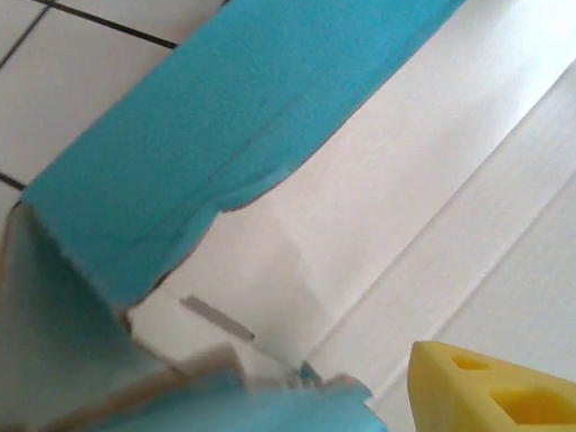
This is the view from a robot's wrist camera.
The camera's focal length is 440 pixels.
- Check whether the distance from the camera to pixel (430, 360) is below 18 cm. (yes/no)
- Yes
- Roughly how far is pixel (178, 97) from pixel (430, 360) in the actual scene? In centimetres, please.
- It's about 6.4 cm.
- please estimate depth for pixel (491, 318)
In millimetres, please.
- Pixel (491, 318) sits about 167 mm away.
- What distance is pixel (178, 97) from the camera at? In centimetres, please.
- Close to 5.9 cm.
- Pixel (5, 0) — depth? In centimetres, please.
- Close to 25.3 cm.
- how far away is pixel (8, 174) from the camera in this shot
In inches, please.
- It's 8.4 in away.
